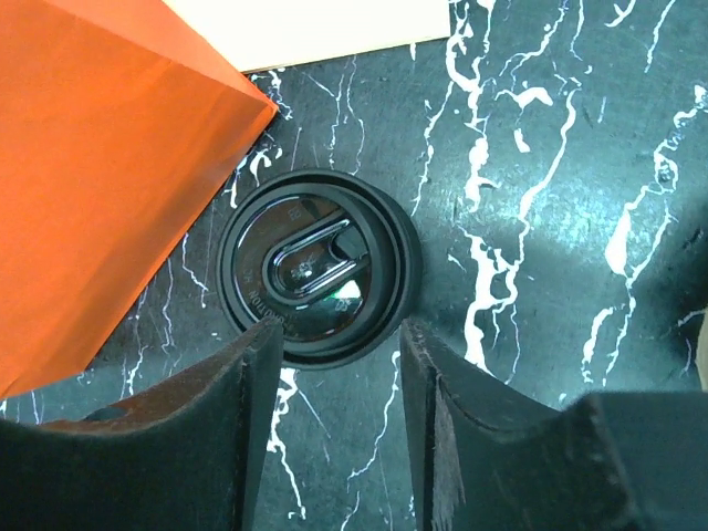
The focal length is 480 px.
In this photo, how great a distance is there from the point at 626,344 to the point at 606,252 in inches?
1.66

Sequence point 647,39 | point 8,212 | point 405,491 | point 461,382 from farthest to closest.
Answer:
point 405,491
point 647,39
point 8,212
point 461,382

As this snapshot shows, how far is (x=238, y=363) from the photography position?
0.10 meters

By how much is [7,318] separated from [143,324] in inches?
3.52

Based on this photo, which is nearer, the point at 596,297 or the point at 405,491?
the point at 596,297

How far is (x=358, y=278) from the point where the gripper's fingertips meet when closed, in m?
0.06

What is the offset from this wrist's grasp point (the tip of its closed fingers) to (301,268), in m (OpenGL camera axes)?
(-0.018, 0.018, -0.067)

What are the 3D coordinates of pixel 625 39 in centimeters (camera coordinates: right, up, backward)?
(11.8, 9.8, -20.5)

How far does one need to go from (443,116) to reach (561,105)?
5.3cm

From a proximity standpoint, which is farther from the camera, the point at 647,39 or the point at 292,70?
the point at 292,70

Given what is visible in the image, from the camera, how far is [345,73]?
0.800ft

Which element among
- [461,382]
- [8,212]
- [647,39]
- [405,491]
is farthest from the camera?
[405,491]

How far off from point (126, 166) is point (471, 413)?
0.17 metres

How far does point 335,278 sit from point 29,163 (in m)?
0.12

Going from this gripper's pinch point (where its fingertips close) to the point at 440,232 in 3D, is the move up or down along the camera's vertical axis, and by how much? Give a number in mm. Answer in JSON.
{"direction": "up", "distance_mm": 35}

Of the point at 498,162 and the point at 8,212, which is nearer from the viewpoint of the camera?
the point at 8,212

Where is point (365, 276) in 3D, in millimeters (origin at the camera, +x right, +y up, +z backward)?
(5, -5, -208)

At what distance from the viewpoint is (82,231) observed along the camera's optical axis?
19.8 cm

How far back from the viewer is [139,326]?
291 mm

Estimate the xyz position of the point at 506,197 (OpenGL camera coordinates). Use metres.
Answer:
(0.071, 0.032, -0.224)

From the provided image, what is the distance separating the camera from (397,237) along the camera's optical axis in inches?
8.18

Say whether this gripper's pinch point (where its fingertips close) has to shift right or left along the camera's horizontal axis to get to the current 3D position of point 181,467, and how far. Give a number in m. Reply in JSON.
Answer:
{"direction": "left", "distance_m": 0.018}

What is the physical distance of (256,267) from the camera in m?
0.22

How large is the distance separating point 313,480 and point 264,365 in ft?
0.56

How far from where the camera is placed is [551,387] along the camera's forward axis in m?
0.22

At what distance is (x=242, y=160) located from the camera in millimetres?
264

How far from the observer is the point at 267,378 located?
123 mm
